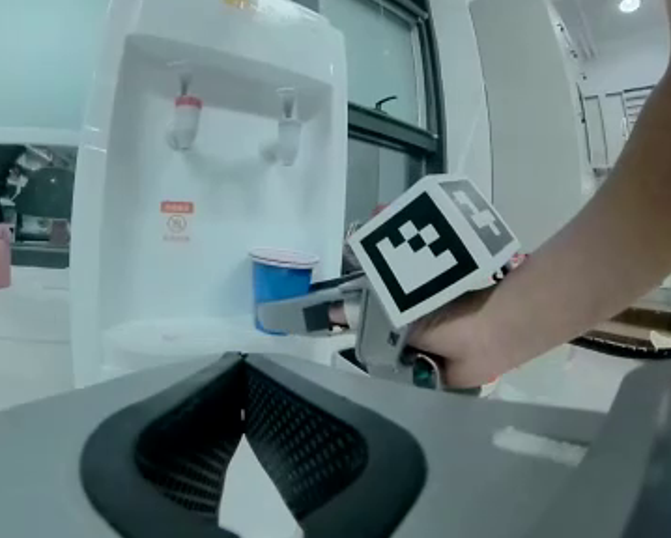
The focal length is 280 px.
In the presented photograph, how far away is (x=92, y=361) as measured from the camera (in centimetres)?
19.0

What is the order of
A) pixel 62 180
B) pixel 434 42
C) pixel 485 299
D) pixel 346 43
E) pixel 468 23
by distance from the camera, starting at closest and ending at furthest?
pixel 485 299 < pixel 62 180 < pixel 346 43 < pixel 468 23 < pixel 434 42

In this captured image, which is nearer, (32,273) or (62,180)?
(32,273)

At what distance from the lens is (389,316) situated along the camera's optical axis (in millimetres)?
172

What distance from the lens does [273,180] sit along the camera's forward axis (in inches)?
12.19

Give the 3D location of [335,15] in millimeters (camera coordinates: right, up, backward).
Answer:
(92, 1177, -1051)

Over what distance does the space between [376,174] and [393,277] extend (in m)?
1.752

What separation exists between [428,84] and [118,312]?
5.887 ft

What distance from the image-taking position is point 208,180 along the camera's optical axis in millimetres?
260

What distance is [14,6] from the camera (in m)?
0.246

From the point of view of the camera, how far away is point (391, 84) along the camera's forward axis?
133.5 cm

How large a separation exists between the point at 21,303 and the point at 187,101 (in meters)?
0.558

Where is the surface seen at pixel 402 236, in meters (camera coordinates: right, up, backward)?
(0.039, 0.018, -0.169)

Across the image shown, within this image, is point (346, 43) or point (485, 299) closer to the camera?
point (485, 299)

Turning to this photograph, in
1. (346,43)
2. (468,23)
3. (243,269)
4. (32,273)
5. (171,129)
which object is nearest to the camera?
(171,129)

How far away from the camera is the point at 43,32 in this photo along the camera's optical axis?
35.9 cm

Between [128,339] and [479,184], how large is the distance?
1.529 metres

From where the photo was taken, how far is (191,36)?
0.610 feet

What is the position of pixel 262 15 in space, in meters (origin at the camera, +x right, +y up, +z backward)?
(-0.059, 0.277, -0.229)

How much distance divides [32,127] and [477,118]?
1.871 meters

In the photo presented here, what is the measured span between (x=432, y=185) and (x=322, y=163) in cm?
20.2

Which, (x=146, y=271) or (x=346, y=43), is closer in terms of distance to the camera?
(x=146, y=271)

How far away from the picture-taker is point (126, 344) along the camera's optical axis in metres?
0.208
